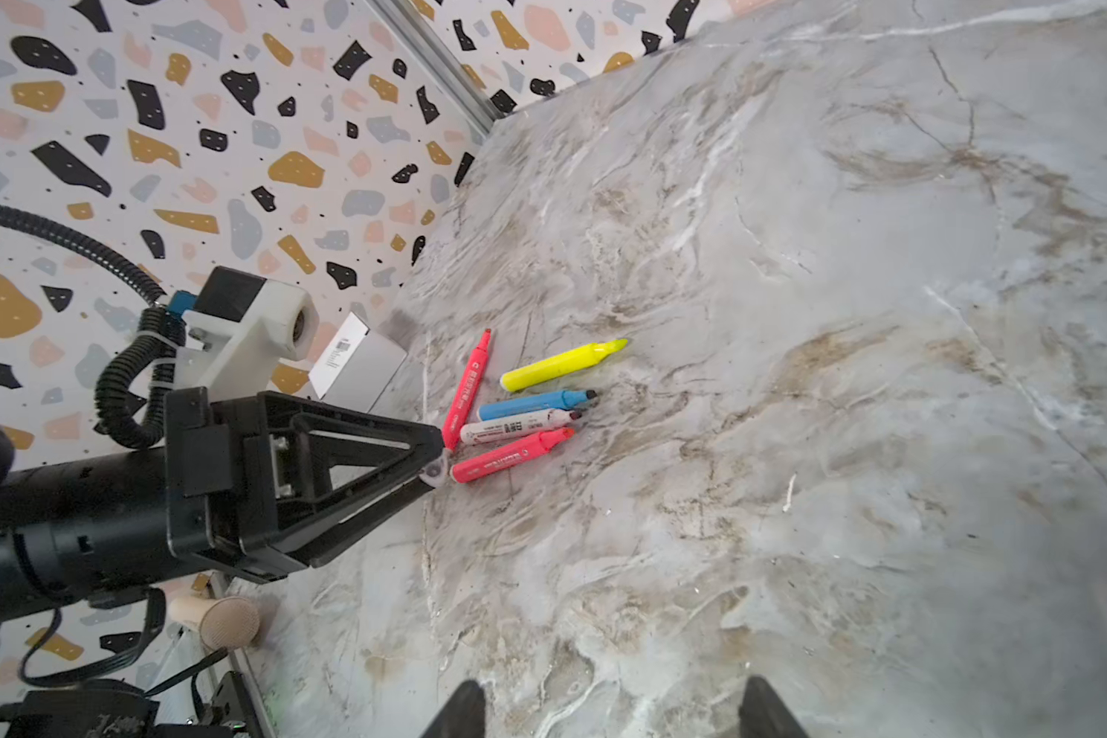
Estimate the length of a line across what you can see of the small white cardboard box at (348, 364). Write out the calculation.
Physical span ≈ 7.9 cm
Opposite edges: (327, 350), (384, 390)
Apparent span = √((384 − 327)² + (390 − 350)²) = 70 px
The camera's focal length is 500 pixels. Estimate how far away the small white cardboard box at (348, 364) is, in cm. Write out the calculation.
Depth = focal length × physical span / apparent span = 500 × 7.9 / 70 = 56.4 cm
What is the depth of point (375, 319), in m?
0.742
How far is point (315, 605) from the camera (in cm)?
46.5
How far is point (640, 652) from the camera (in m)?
0.256
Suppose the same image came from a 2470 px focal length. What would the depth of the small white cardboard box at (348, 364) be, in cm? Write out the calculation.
Depth = focal length × physical span / apparent span = 2470 × 7.9 / 70 = 278.8 cm
